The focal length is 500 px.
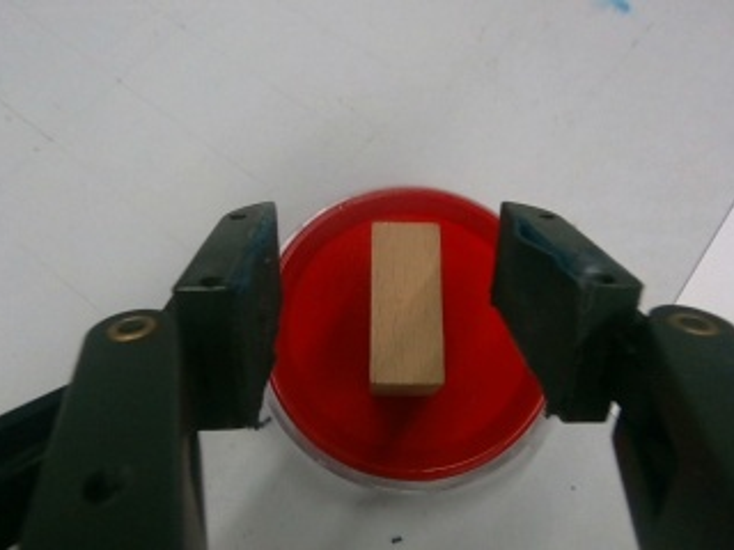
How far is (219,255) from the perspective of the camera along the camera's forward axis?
3.18 inches

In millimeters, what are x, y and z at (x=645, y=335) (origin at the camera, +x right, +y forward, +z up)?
(39, 70, -9)

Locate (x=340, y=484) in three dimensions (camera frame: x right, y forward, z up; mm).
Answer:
(-7, 127, -54)

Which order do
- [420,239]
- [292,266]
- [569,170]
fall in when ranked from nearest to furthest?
1. [420,239]
2. [292,266]
3. [569,170]

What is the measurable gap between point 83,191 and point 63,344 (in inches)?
1.90

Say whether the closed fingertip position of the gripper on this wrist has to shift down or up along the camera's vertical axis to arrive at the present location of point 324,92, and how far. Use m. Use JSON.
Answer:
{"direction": "up", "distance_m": 0.056}

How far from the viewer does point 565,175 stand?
157mm

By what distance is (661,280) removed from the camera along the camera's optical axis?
0.480ft

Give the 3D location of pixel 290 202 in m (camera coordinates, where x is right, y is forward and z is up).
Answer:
(-0.024, 0.153, 0.022)

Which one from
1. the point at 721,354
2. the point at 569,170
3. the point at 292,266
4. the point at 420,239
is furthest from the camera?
the point at 569,170

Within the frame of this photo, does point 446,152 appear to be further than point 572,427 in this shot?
Yes

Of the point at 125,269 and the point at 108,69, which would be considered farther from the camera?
the point at 108,69

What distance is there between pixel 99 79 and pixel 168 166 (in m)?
0.044

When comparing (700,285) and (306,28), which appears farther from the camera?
(306,28)

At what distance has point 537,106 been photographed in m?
0.166

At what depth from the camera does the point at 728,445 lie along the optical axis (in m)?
0.051

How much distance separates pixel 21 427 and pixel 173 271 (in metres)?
0.087

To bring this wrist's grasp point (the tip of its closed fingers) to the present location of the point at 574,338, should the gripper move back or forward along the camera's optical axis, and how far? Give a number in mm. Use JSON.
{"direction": "back", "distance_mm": 34}

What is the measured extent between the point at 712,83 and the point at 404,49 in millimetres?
106

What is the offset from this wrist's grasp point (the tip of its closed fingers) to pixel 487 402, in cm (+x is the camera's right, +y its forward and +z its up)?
(2.5, 1.3, -3.5)

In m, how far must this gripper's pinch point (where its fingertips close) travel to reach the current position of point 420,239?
0.009

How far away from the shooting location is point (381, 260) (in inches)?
4.22

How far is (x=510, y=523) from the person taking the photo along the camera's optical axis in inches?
4.90

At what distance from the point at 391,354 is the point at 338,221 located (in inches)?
1.86

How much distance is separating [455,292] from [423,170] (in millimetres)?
46

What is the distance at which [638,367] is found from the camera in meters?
0.069

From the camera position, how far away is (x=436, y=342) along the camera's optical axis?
102 millimetres
